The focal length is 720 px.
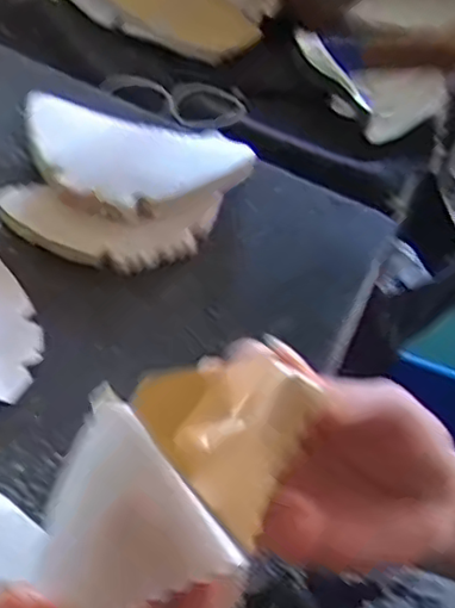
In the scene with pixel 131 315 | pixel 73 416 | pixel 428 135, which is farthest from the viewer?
pixel 428 135

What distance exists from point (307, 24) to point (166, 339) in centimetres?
31.4

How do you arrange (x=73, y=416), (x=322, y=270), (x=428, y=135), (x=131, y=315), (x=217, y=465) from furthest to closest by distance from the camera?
(x=428, y=135), (x=322, y=270), (x=131, y=315), (x=73, y=416), (x=217, y=465)

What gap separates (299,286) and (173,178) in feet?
0.34

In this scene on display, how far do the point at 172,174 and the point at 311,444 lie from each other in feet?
0.72

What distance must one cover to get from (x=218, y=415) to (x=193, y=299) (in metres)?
0.21

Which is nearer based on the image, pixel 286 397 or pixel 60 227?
pixel 286 397

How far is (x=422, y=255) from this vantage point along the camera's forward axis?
0.55 m

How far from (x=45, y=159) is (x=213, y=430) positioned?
0.28 metres

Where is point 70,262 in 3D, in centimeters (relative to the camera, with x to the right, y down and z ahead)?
(-9.6, -2.5, 43.5)

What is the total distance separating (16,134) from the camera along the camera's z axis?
48.2 centimetres

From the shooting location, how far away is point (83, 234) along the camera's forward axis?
430 millimetres

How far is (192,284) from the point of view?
0.44m

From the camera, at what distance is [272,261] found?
1.515 ft

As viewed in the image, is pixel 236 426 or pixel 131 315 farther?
pixel 131 315

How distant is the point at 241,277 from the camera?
452 mm

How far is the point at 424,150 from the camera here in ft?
1.78

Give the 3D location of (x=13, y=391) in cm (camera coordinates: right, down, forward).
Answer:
(-11.7, 4.8, 38.5)

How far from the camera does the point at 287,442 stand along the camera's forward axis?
0.805 feet

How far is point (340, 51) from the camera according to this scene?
21.85 inches

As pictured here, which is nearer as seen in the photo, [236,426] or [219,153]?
[236,426]

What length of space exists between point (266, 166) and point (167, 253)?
4.18 inches

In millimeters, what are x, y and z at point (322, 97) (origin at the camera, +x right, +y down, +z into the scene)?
(71, -155, 551)
